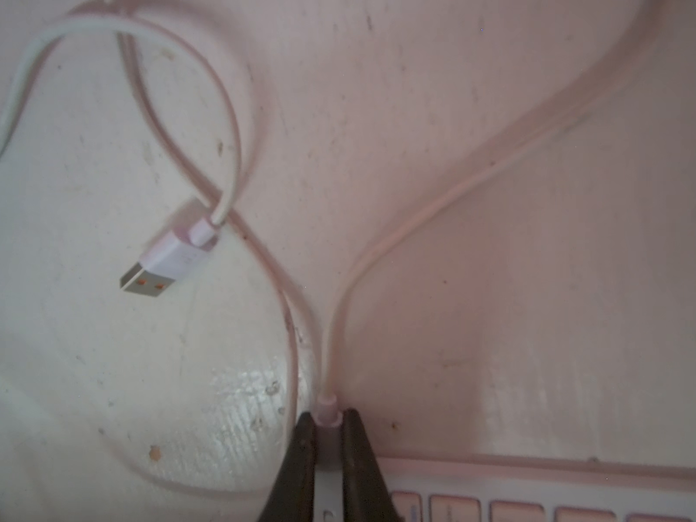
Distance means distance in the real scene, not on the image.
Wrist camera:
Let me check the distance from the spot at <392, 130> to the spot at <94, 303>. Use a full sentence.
The Euclidean distance from the spot at <392, 130> to the spot at <94, 303> measures 0.122 metres.
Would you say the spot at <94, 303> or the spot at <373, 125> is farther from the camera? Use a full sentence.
As for the spot at <94, 303> and the spot at <373, 125>, the farther away is the spot at <94, 303>.
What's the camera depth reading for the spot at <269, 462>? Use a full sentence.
From the viewpoint of this photo, the spot at <269, 462> is 0.106 metres away.
